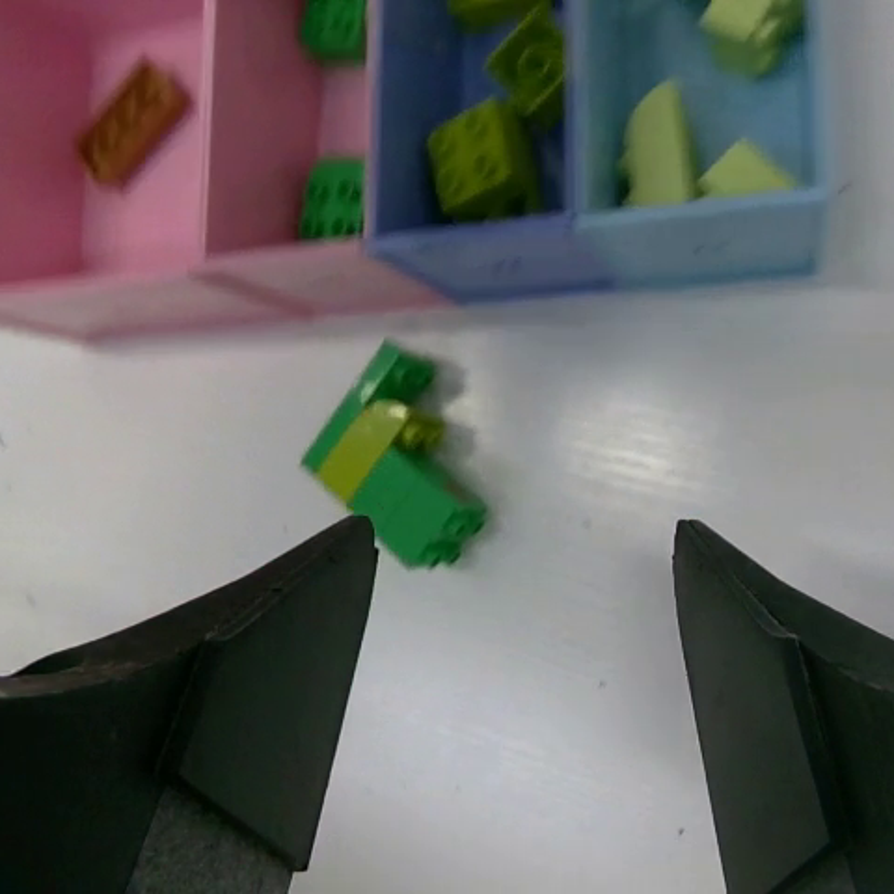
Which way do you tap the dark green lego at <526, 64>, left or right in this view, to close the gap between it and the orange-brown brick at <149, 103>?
left

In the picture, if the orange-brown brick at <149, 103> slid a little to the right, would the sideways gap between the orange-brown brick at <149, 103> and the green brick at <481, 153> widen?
no

